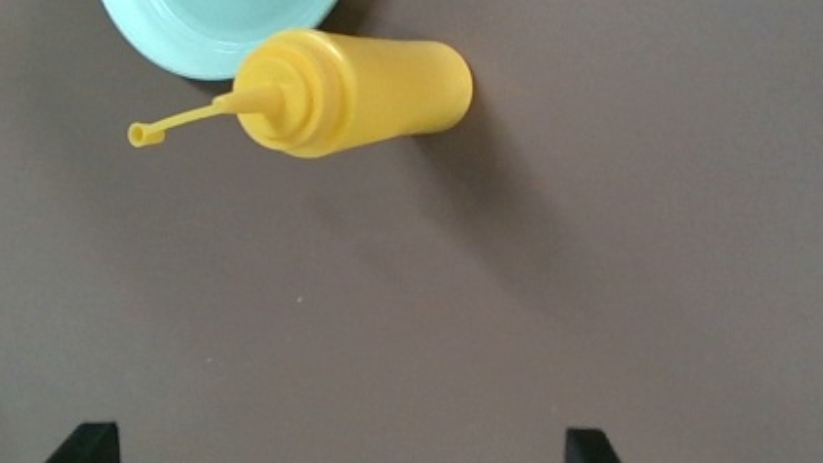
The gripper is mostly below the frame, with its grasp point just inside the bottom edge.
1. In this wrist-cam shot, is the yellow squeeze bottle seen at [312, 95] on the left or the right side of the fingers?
Left
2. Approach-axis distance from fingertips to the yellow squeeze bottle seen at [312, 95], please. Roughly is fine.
Roughly 4 in
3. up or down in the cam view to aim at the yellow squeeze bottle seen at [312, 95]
Up
